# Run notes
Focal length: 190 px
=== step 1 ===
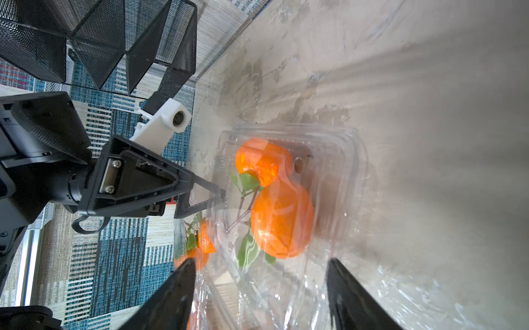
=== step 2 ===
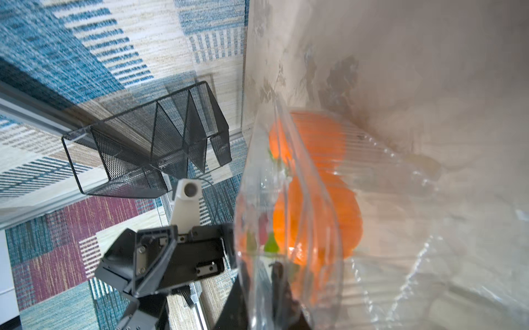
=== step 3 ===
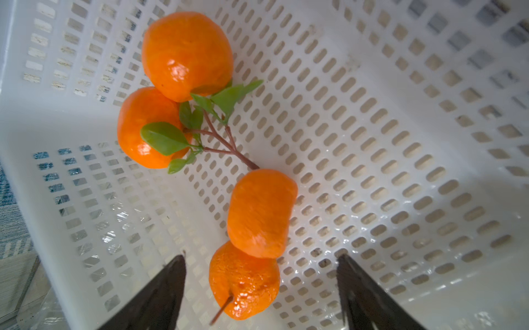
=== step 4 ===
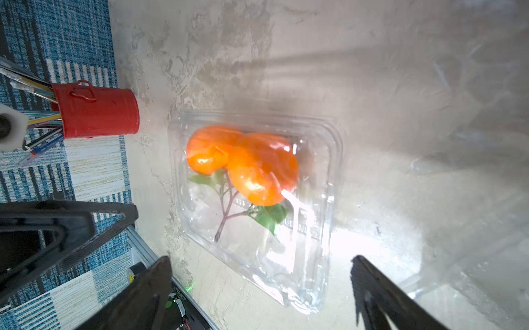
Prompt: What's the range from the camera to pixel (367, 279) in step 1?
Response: 14 cm.

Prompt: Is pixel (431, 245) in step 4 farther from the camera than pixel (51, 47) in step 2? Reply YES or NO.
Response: NO.

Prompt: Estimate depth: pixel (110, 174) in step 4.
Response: 53 cm.

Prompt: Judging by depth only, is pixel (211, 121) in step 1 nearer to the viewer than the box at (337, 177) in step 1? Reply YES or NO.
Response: NO.

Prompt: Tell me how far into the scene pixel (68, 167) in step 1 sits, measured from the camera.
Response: 21 cm.

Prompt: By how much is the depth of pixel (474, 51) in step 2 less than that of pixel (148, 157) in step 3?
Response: 6 cm.

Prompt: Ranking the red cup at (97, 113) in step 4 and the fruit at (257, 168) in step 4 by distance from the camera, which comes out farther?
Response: The red cup.

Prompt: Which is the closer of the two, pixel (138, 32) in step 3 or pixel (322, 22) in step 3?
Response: Pixel (322, 22) in step 3.

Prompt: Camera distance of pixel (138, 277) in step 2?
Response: 20 cm.

